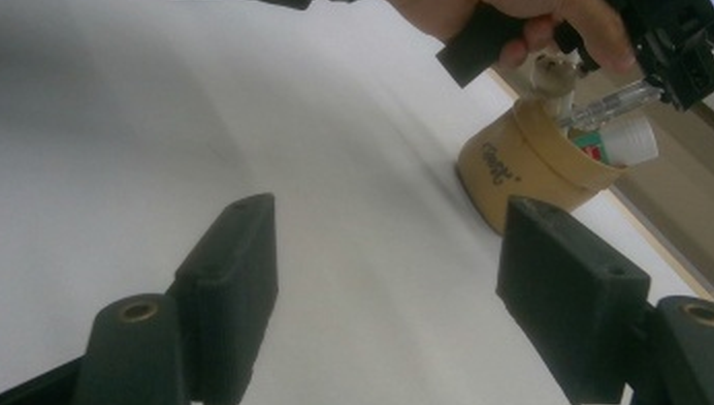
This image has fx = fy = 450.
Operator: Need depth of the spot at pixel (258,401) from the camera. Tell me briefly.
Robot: 0.152 m.
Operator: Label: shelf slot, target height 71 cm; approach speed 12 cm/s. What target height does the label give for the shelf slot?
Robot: The label gives a target height of 71 cm.
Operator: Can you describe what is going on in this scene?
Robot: A gripper with two dark jaws is over a mostly empty, pale surface. Near the upper right, a tan round container with dark writing on its side holds several items, including something clear and something white. Above it, a person's hand is holding a black object.
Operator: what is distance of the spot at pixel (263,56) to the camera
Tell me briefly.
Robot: The camera is 0.300 m from the spot at pixel (263,56).
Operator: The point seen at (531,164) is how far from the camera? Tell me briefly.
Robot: The depth is 0.272 m.
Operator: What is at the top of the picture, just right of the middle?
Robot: It is a person's hand holding a black object.
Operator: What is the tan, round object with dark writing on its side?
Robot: A container holding several items
